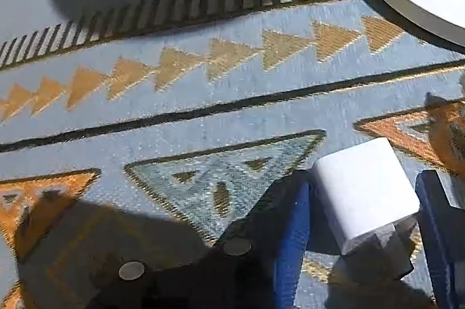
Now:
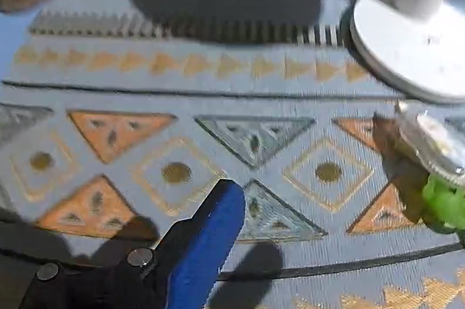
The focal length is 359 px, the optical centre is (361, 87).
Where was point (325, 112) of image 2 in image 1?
[340, 113]
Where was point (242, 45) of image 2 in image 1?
[195, 26]
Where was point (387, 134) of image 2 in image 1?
[454, 132]
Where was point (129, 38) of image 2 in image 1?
[46, 59]
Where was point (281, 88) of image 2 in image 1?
[259, 84]
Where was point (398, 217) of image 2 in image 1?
out of view
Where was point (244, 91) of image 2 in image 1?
[199, 104]
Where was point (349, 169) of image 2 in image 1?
hidden
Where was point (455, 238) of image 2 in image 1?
out of view
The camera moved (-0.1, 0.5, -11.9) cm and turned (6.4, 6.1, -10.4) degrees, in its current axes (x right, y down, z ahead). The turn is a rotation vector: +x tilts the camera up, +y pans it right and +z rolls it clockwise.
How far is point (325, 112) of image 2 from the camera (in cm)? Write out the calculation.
Match in image 1: (340, 113)
Lens distortion: small
With the camera's turn undone = (340, 113) rotated by (-6.4, -6.1, 10.4) degrees = (293, 146)
Parallax in y = 146 - 112 = 34 px
Pixels from centre = 146 - 87 = 59 px
Depth = (focal length × move down - pixels from centre × move ahead) / parallax = (359 × 0.5 - 59 × (-11.9)) / 34 = (179.5 - (-702.1)) / 34 = 881.6 / 34 = 25.9 cm
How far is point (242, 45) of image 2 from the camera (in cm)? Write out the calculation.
Match in image 1: (195, 26)
Lens distortion: too large to triangulate
Depth by eye ≈ 28.5 cm
